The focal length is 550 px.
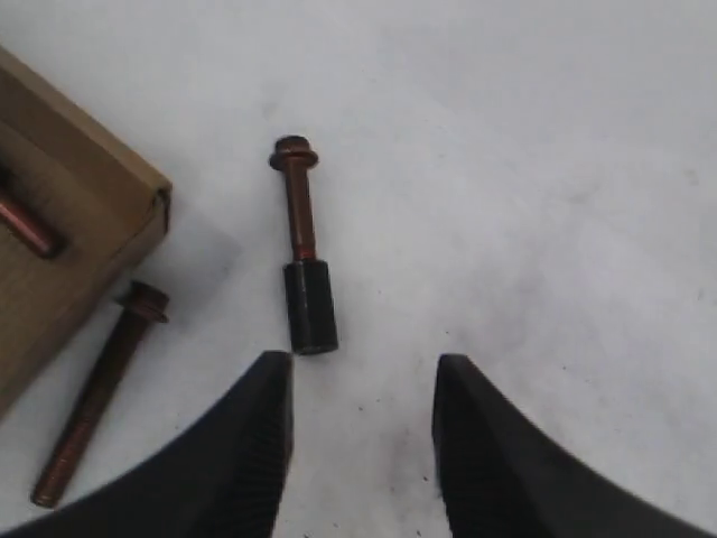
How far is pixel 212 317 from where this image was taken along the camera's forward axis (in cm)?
20.5

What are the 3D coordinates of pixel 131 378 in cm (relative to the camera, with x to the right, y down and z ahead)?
(-7.8, 4.5, 19.0)

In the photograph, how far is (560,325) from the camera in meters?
0.26

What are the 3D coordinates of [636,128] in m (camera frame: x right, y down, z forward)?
(0.163, -0.069, 0.328)

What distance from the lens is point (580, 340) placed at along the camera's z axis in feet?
0.86

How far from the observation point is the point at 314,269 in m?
0.20

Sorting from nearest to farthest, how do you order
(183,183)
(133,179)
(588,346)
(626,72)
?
1. (133,179)
2. (183,183)
3. (588,346)
4. (626,72)

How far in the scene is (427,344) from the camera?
234 mm

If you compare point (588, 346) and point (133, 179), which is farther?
point (588, 346)

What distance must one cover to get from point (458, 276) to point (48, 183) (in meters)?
0.17

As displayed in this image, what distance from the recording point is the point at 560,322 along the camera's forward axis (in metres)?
0.26

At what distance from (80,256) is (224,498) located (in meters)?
0.15

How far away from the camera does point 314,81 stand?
25.3 cm

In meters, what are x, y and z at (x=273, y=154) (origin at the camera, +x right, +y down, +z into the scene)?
(-0.034, -0.036, 0.218)

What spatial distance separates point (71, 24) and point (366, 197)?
5.32 inches

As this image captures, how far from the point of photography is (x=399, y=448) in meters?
0.22

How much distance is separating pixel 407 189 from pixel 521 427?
0.18m

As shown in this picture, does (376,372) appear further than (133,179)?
Yes

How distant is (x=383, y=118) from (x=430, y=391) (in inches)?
4.97

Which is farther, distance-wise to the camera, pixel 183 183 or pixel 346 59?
pixel 346 59

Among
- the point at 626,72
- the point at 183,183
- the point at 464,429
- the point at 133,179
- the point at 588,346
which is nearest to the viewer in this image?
the point at 464,429

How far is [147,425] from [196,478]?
0.434 feet

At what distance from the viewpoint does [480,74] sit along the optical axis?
29.4cm
